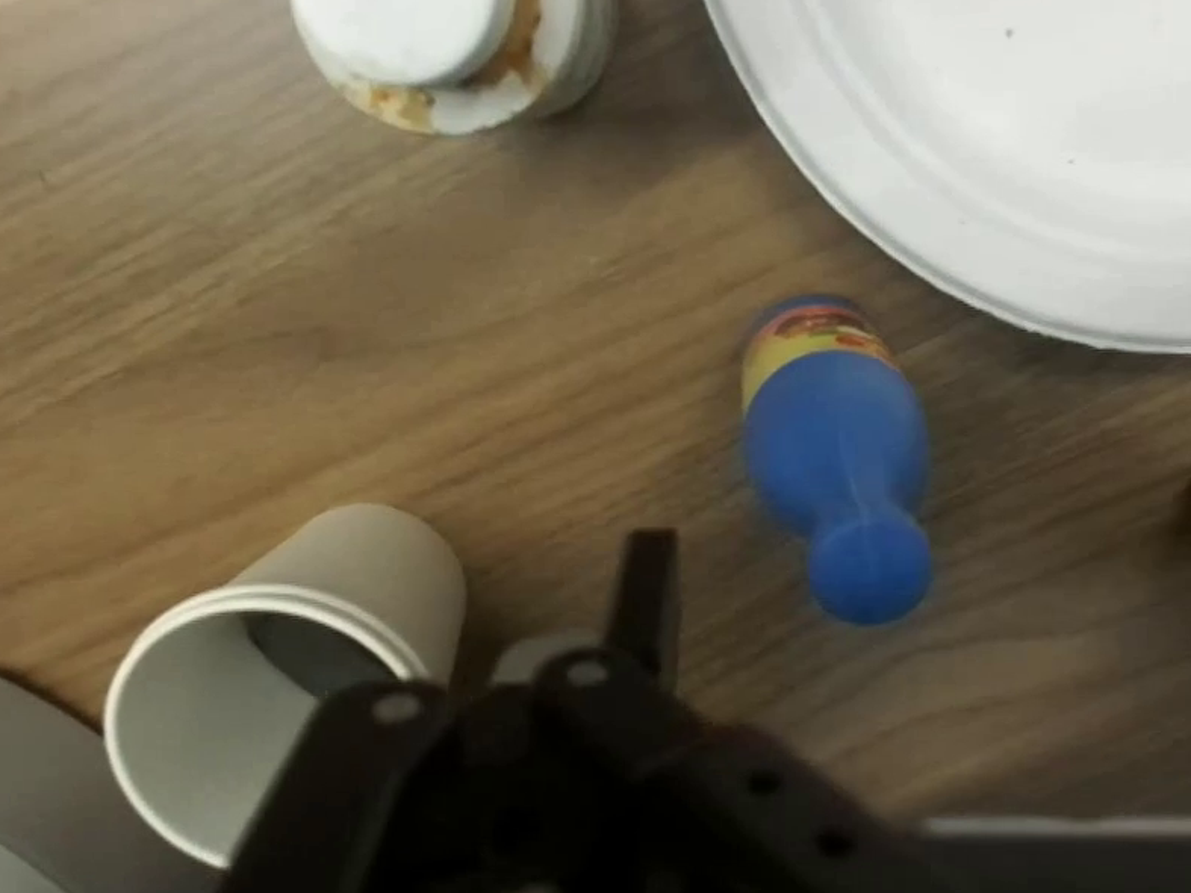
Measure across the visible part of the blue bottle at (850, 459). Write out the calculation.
True size ≈ 3.1 cm
Edges: (746, 464), (928, 456)
Size in pixels = √((928 − 746)² + (464 − 456)²) = 182 px
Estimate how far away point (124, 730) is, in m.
0.21
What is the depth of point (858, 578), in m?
0.15
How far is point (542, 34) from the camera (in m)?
0.16
